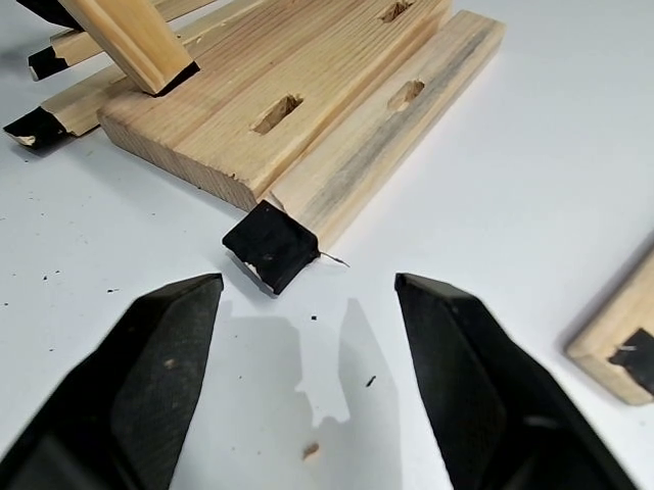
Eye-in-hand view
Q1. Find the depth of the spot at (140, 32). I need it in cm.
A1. The depth is 16.7 cm.

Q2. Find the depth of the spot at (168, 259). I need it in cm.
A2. The depth is 14.9 cm.

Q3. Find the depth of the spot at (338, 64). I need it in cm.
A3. The depth is 17.6 cm.

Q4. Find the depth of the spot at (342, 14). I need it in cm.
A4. The depth is 20.6 cm.

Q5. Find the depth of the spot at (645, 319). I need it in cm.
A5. The depth is 9.9 cm.

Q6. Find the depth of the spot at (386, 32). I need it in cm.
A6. The depth is 18.8 cm.

